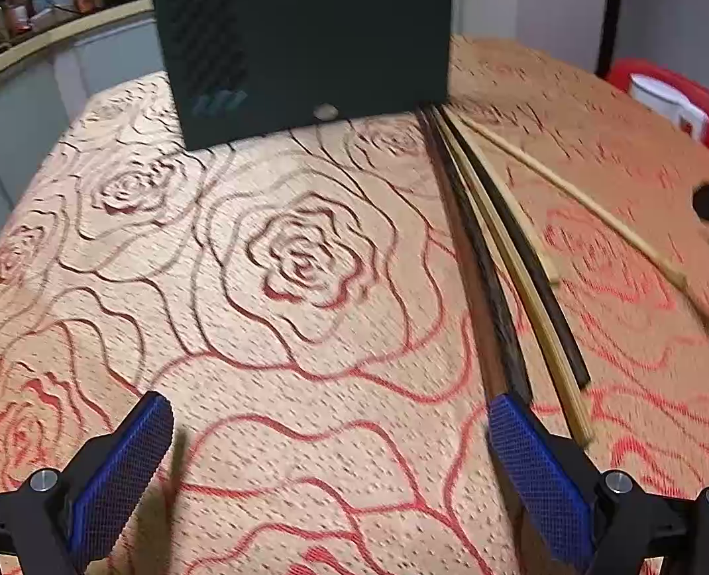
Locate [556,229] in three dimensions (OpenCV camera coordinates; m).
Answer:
(0.106, -0.030, 0.193)

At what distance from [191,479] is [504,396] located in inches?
3.83

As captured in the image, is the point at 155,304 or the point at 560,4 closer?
the point at 155,304

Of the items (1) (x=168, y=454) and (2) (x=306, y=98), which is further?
(2) (x=306, y=98)

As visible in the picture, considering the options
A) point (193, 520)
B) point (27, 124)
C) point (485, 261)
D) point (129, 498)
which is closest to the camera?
point (129, 498)

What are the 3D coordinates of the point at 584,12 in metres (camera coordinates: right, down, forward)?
(0.632, -0.729, 0.781)

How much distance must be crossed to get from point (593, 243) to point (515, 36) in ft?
3.02

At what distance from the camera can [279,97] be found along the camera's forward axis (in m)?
0.26

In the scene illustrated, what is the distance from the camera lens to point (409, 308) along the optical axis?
0.16 meters

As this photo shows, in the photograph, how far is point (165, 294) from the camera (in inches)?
6.46

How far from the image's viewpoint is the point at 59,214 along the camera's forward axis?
218 millimetres

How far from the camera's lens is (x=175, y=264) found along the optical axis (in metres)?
0.18

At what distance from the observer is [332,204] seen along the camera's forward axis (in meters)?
0.21

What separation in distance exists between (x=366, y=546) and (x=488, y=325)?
0.09 metres

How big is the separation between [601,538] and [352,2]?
29.0 centimetres

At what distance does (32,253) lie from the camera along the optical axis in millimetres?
189

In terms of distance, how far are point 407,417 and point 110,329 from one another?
0.12 m

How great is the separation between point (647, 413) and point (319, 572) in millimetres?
126

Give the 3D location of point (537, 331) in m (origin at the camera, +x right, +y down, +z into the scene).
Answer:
(0.071, 0.017, 0.147)

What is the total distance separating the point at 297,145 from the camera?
0.26 meters

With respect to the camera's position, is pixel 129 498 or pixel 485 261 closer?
pixel 129 498

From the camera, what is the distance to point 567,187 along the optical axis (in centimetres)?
22.1

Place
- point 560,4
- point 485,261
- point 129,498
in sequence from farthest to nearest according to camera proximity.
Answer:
point 560,4 > point 485,261 > point 129,498
